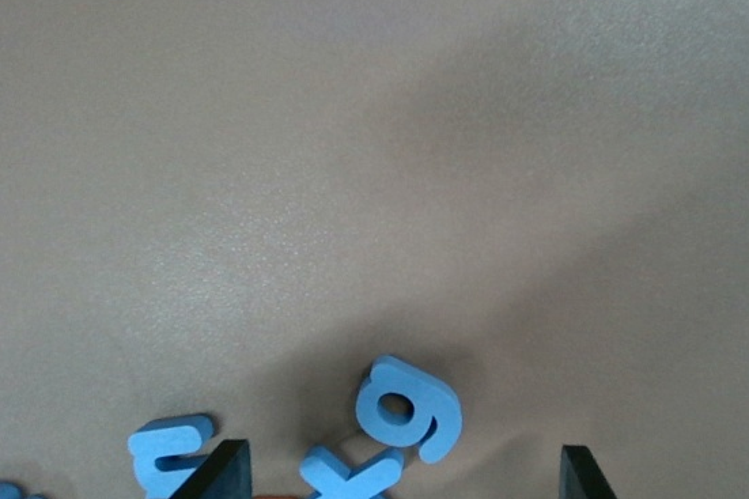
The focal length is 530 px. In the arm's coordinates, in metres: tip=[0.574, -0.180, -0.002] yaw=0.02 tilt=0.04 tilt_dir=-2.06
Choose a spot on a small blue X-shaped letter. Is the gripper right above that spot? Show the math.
Small blue X-shaped letter: pixel (348, 492)
Where the gripper would land: (406, 470)
Offset right in the image ≈ -0.018 m
Offset up in the image ≈ -0.007 m
Image right, in the arm's axes = (cos(yaw), sin(yaw)) = (cos(0.02), sin(0.02)) = (1.000, 0.020)
Image up, in the arm's axes = (-sin(yaw), cos(yaw)) = (-0.020, 1.000)
Move = offset right * image right + offset up * image up = -0.018 * (1.000, 0.020) + (-0.007) * (-0.020, 1.000) = (-0.018, -0.007) m
New position = tip + move = (0.574, -0.180) + (-0.018, -0.007) = (0.556, -0.187) m
Length of the move = sqrt((-0.018)^2 + (-0.007)^2) = 0.019 m
Lined up (within 0.02 m)? 0.019 < 0.02, so yes
